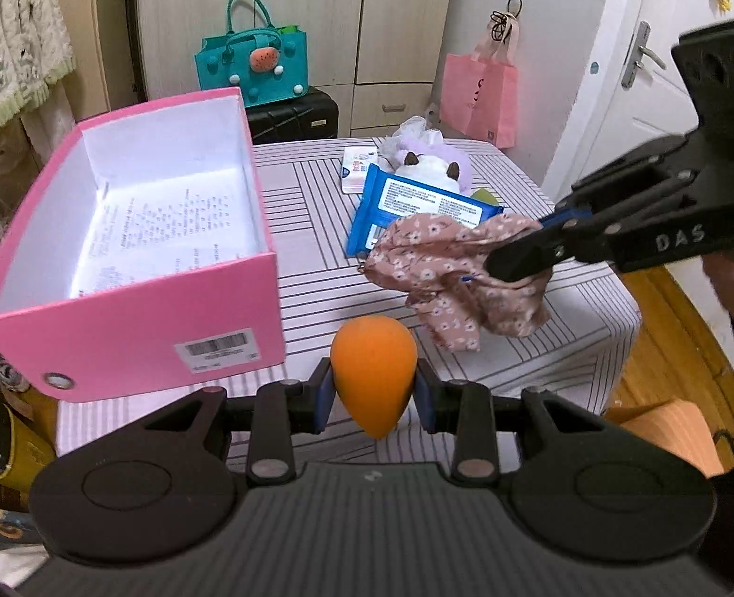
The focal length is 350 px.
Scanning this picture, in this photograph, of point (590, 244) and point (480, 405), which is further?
point (590, 244)

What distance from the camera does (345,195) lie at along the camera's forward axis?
1.267ft

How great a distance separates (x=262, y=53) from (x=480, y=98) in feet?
2.122

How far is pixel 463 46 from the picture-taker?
0.983 metres

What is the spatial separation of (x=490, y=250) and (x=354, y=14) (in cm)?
113.1

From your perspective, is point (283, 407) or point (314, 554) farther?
point (283, 407)

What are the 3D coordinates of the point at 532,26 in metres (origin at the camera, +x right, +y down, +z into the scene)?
(0.469, -0.762, 0.683)

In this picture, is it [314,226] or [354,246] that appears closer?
[354,246]

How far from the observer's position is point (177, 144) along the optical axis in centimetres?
34.0

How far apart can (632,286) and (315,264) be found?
1669 millimetres

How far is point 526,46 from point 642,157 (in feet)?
3.008

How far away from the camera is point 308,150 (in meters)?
0.445

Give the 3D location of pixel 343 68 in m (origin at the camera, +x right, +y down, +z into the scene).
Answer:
(-0.083, -0.779, 1.011)

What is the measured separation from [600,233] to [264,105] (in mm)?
957

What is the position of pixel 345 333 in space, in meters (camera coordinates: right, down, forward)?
(-0.009, 0.015, 0.149)

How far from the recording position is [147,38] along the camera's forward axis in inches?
25.15

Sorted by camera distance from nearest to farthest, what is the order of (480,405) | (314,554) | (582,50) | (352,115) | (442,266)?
1. (314,554)
2. (480,405)
3. (442,266)
4. (582,50)
5. (352,115)

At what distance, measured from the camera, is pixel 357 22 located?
2.924ft

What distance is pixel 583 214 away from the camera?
0.499 feet

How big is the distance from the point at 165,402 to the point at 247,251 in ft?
0.504

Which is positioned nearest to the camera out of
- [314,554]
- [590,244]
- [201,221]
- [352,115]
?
[314,554]

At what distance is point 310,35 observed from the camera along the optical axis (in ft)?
2.857

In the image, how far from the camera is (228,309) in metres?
0.178
